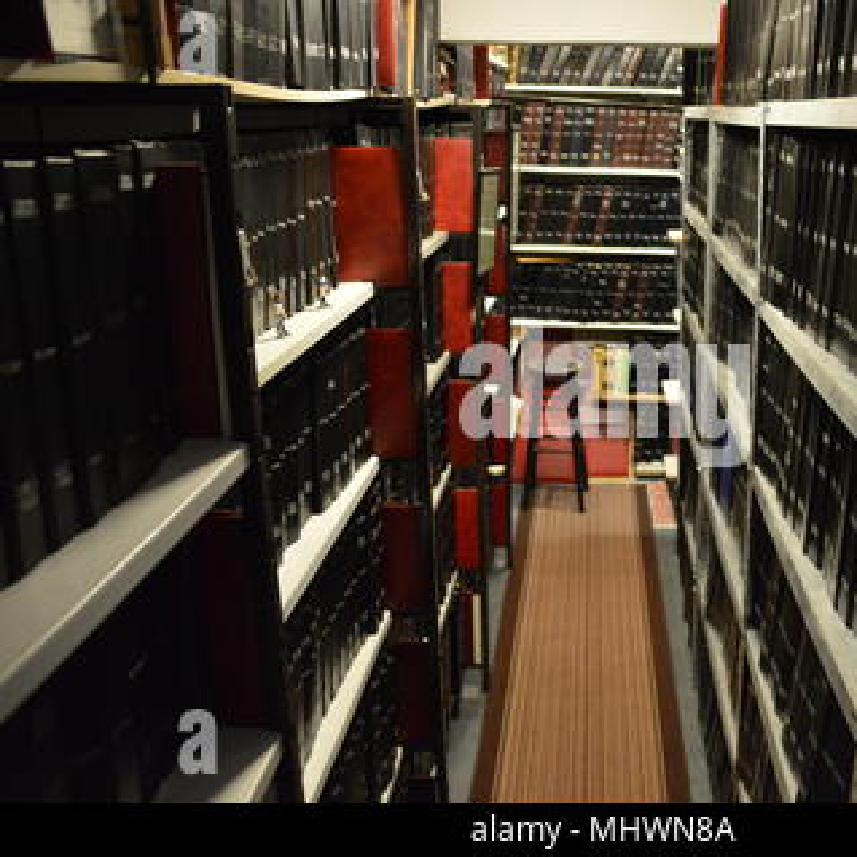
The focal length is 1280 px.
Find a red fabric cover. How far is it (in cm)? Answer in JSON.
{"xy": [372, 216], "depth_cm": 290.3}
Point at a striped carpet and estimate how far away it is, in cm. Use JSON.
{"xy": [584, 662], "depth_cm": 449.5}
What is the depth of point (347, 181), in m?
2.856
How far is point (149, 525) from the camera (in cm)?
187.9
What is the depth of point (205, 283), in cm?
200.8
